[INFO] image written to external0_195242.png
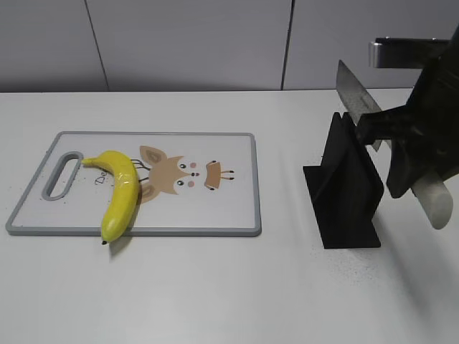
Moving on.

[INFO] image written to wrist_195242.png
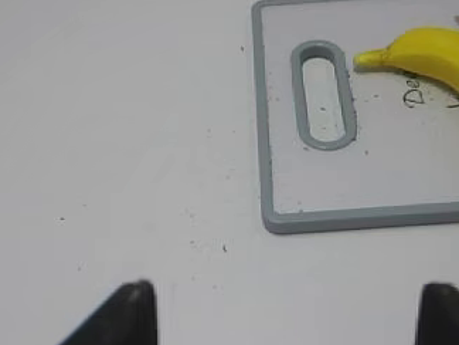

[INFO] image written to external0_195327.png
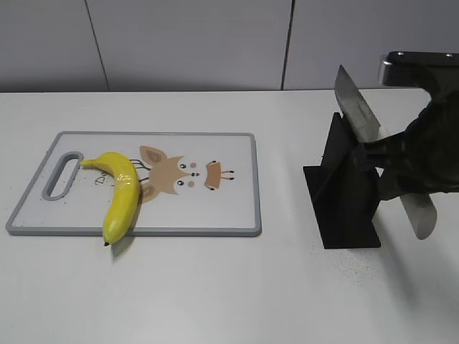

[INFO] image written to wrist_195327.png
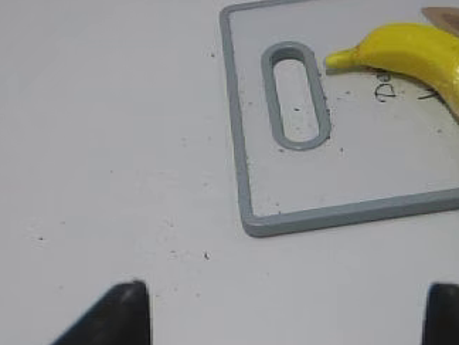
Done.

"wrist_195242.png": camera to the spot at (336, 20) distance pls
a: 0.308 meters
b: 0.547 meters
b
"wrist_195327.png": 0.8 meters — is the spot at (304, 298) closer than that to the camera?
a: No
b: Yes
b
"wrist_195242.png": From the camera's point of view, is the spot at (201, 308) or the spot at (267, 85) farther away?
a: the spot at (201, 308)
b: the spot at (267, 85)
b
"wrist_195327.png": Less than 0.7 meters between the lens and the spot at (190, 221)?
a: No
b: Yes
b
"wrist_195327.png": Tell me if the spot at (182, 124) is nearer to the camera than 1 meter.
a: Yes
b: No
a
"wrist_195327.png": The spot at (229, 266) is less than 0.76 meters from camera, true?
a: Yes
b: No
a
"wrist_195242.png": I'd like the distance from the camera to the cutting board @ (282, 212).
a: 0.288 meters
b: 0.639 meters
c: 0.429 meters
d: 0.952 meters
c
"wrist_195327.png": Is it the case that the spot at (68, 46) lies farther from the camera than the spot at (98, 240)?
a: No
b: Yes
b
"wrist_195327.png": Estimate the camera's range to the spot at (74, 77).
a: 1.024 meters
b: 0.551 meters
b
